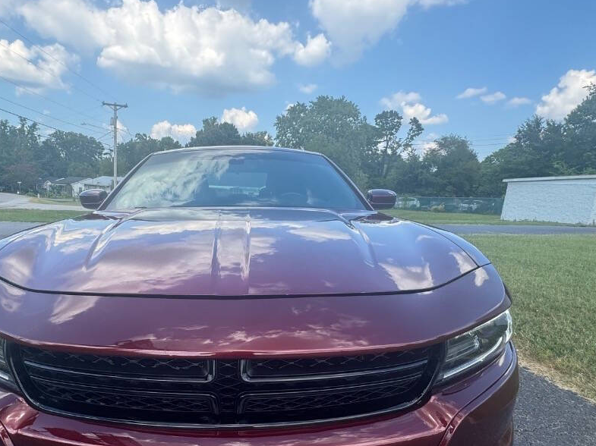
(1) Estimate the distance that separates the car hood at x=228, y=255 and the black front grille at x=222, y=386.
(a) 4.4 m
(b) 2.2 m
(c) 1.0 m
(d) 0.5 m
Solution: d
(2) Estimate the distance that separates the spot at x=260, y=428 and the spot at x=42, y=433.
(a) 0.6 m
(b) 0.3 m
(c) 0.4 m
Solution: a
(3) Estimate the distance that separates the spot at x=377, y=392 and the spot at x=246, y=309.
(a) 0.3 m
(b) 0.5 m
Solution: b
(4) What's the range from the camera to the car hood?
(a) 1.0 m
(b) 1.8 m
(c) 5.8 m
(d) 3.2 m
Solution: b
